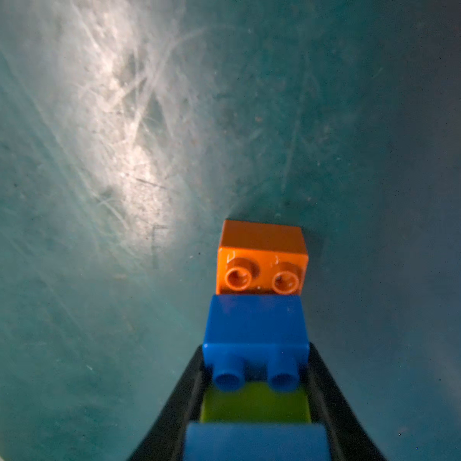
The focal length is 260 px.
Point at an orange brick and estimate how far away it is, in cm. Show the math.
Location: (261, 255)
Endpoints: (217, 256), (307, 260)
Apparent size = √((307 − 217)² + (260 − 256)²) = 90 px
Actual size ≈ 3.1 cm
Depth = focal length × actual size ÷ apparent size = 260 × 3.1 ÷ 90 = 9.0 cm
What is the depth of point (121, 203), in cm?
10.3
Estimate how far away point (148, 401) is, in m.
0.159
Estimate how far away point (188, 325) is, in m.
0.131
